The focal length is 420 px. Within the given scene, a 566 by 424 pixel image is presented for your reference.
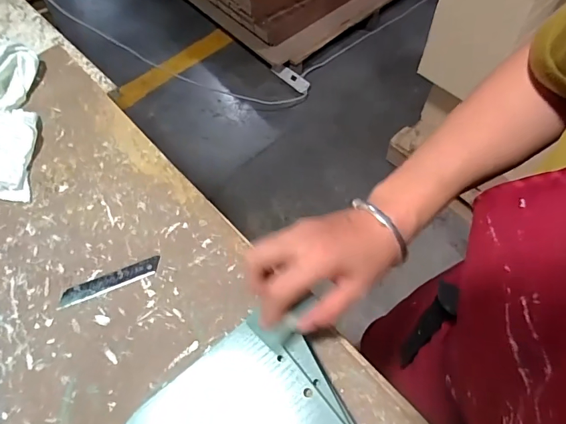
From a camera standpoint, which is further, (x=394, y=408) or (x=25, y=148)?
(x=25, y=148)

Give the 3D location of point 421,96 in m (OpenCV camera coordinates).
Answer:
(0.597, -0.496, 1.791)

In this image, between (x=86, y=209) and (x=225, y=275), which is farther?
(x=86, y=209)

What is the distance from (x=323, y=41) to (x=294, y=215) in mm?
832

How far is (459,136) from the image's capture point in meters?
0.35

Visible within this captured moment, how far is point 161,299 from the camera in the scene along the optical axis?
0.41 metres

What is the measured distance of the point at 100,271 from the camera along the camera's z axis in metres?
0.43

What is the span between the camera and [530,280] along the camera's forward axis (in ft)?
0.71

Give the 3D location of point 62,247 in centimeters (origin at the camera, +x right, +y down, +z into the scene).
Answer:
(-23.4, 3.7, 44.3)

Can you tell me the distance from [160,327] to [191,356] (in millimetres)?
41

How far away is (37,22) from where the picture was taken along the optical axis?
65.7 cm

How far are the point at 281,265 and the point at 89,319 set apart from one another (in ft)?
0.70

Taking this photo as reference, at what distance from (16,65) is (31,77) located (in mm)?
23

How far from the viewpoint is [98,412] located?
363 millimetres

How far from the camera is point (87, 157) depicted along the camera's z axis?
1.639 feet

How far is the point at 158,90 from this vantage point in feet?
6.28

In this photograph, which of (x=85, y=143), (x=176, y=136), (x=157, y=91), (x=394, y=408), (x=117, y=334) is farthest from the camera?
(x=157, y=91)

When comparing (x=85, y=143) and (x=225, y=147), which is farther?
(x=225, y=147)

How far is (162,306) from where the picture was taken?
0.41 meters

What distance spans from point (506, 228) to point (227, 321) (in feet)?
0.85

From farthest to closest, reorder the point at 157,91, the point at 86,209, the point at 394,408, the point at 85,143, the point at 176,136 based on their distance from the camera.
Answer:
the point at 157,91 > the point at 176,136 > the point at 85,143 > the point at 86,209 > the point at 394,408

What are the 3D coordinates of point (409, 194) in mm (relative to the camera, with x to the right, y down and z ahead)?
(103, -14, 339)

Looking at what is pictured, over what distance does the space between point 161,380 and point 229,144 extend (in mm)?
1452
